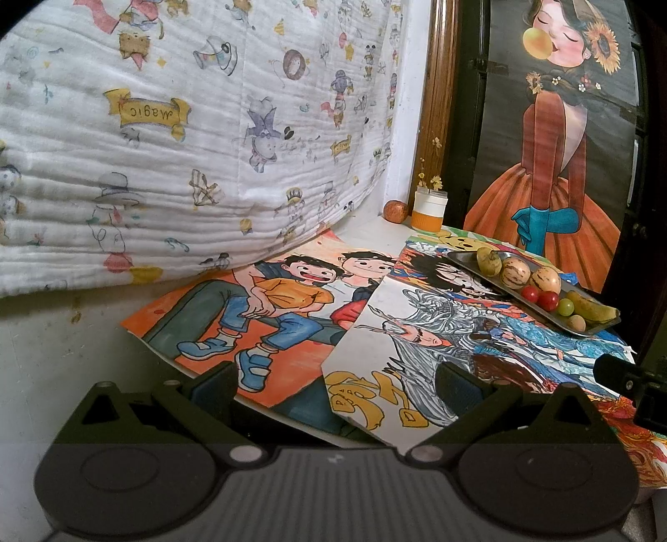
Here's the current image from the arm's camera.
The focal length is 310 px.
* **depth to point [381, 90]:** 50 centimeters
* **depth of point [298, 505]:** 4 centimeters
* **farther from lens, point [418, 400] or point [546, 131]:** point [546, 131]
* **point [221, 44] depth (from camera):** 17 centimeters
